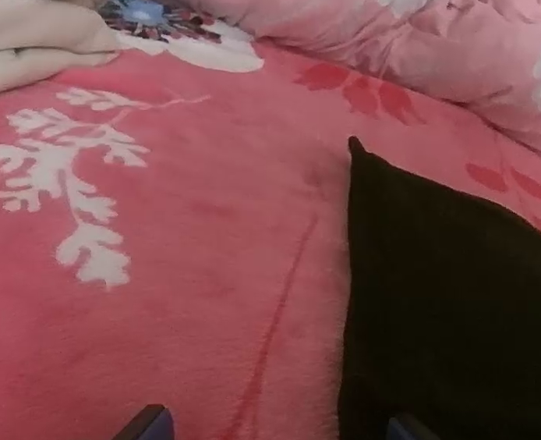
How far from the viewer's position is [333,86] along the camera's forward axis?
1.662 ft

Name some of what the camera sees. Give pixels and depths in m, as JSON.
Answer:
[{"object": "pink bedspread", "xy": [201, 257], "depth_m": 0.226}, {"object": "black garment", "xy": [536, 351], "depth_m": 0.253}]

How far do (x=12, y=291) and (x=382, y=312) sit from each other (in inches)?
5.52

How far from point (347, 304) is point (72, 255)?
0.105 metres

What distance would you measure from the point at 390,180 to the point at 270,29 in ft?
0.799

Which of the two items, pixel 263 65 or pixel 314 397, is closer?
pixel 314 397

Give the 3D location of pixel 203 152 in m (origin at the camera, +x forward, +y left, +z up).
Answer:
(0.301, 0.035, 0.035)

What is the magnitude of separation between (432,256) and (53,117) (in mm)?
204

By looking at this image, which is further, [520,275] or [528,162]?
[528,162]

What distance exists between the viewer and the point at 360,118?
46.2cm

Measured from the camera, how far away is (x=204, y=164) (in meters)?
0.291

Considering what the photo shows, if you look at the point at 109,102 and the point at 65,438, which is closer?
the point at 65,438

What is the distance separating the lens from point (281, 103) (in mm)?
419

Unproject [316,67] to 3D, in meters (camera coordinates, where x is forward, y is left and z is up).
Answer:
(0.524, -0.042, 0.140)

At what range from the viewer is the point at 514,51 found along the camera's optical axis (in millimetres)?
502

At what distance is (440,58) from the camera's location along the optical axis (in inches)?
20.80

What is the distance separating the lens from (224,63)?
18.00 inches

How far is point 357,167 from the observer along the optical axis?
12.96 inches
